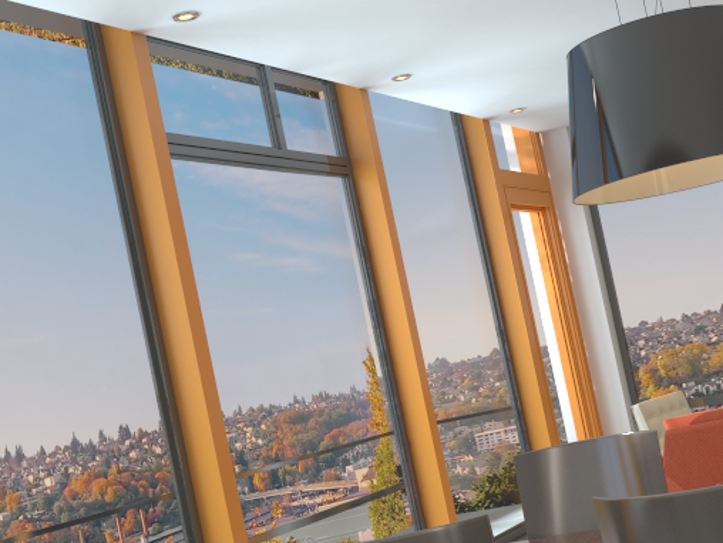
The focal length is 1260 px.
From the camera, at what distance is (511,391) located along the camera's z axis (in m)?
9.60

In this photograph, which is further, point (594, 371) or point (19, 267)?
point (594, 371)

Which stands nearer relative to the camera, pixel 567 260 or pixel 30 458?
pixel 30 458

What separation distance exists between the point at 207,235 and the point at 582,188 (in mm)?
3933

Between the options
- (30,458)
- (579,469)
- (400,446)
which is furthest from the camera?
(400,446)

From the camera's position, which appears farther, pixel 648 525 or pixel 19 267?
pixel 19 267

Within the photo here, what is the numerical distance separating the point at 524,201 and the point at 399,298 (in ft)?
8.57

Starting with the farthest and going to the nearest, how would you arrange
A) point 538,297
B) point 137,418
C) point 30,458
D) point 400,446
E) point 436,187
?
point 538,297
point 436,187
point 400,446
point 137,418
point 30,458

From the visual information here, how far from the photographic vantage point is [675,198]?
34.7ft

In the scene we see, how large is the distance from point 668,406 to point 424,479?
169cm

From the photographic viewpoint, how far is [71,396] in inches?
217

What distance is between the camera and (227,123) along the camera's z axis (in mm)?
7026

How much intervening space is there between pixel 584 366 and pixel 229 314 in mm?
4760

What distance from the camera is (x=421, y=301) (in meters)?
8.61

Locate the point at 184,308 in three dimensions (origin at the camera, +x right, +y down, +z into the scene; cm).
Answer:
(-82, 18, 601)

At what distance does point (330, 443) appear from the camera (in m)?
7.19

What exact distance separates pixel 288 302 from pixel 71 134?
5.65 ft

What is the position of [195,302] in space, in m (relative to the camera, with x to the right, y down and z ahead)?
(-0.78, 0.15, 6.07)

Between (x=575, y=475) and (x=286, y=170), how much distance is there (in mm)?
3887

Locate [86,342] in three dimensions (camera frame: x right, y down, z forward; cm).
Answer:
(-119, 31, 566)

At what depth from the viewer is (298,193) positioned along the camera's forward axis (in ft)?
24.6

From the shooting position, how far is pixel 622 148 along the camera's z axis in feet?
9.17

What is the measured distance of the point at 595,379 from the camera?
10.7m
